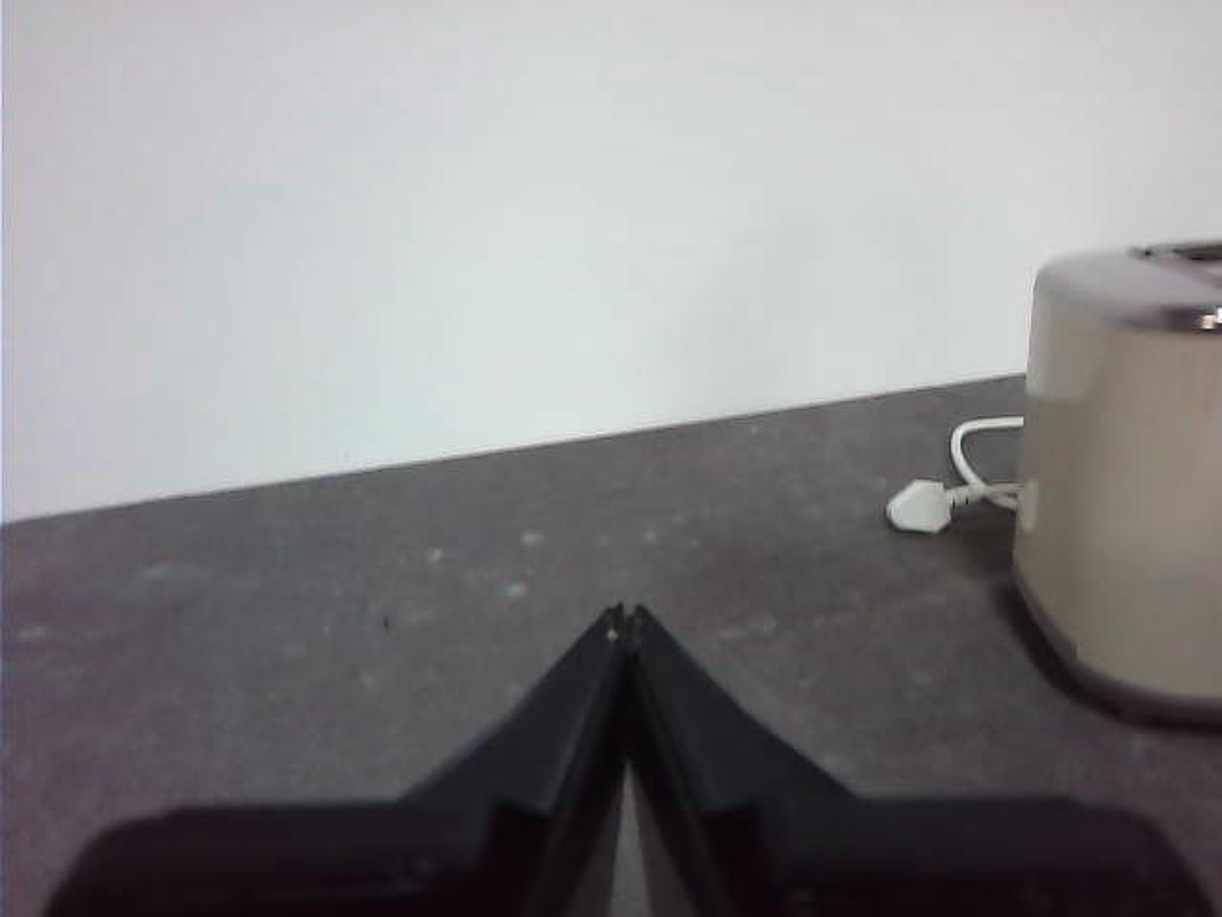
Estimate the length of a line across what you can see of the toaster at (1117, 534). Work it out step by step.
Physical size ≈ 18.8 cm
Edges: (1117, 251), (1117, 703)
Apparent size = 703 − 251 = 452 px
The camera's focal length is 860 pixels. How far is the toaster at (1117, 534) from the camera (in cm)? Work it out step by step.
Distance from the camera = focal length × physical size / apparent size = 860 × 18.8 / 452 = 35.8 cm
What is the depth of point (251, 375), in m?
0.699
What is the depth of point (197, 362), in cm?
68.7
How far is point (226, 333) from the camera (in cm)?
68.4
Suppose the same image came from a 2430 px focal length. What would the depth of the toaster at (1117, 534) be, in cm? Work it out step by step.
Distance from the camera = focal length × physical size / apparent size = 2430 × 18.8 / 452 = 101.1 cm
